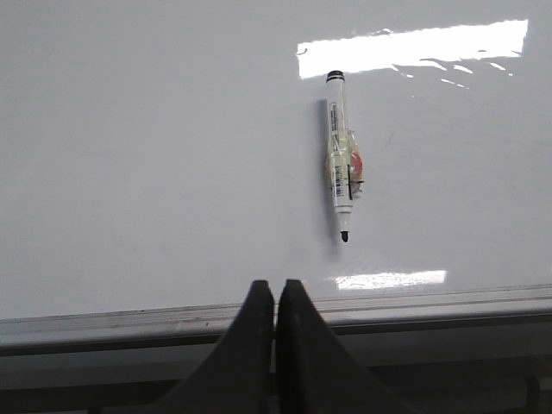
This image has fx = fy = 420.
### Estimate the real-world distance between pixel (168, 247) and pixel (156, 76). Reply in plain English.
Pixel (168, 247) and pixel (156, 76) are 14.8 cm apart.

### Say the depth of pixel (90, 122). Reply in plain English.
Along the camera's viewing axis, pixel (90, 122) is 35.4 cm out.

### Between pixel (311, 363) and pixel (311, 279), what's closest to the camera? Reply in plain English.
When pixel (311, 363) and pixel (311, 279) are compared by distance to the camera, the closer is pixel (311, 363).

